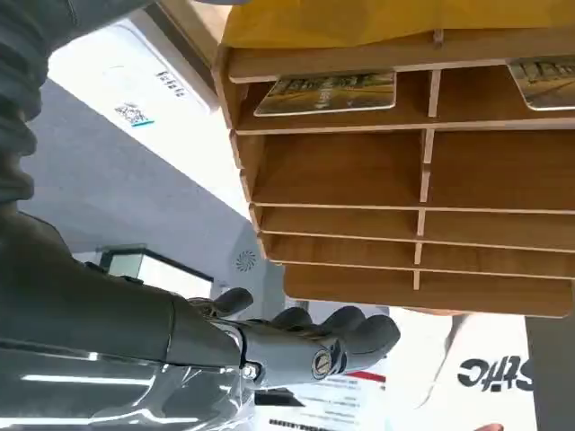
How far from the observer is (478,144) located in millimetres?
231

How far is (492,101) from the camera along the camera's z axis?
0.595ft

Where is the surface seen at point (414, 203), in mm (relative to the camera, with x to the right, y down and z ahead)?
(72, -7, 218)

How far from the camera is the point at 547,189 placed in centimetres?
20.6

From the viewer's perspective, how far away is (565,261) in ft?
0.761

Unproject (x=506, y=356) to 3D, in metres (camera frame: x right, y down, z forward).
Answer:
(0.429, 0.277, 0.743)

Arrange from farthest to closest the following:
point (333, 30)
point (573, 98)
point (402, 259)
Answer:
point (402, 259), point (333, 30), point (573, 98)

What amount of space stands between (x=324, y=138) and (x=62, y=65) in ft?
0.567

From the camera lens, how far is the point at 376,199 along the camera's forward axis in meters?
0.224

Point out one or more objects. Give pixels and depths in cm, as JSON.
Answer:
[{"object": "card", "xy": [323, 92], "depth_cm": 16.1}]

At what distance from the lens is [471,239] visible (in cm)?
22.5

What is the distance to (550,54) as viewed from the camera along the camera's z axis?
0.151 meters

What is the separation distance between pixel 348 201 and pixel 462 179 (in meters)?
0.066

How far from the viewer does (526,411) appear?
73.3 cm

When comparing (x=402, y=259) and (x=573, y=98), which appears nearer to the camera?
(x=573, y=98)

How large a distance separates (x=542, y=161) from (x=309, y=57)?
0.145m

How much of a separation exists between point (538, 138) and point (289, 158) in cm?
14.9
